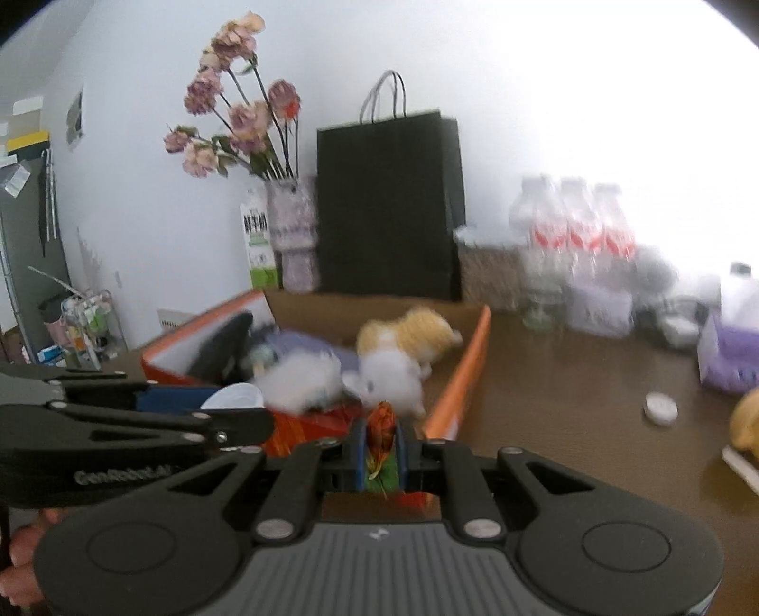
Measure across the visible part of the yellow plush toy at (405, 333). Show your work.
Actual span ~ 10.7 cm
Opposite edges: (363, 326), (461, 343)
Span in pixels = sqrt((461 - 363)**2 + (343 - 326)**2) = 99 px
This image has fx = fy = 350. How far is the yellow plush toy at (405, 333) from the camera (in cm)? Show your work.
Depth = focal length * actual span / span in pixels = 350 * 10.7 / 99 = 37.8 cm
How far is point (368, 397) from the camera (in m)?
0.317
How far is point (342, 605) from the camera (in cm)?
3.8
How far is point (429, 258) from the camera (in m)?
0.563
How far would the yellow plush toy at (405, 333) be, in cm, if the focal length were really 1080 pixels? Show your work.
Depth = focal length * actual span / span in pixels = 1080 * 10.7 / 99 = 116.7 cm
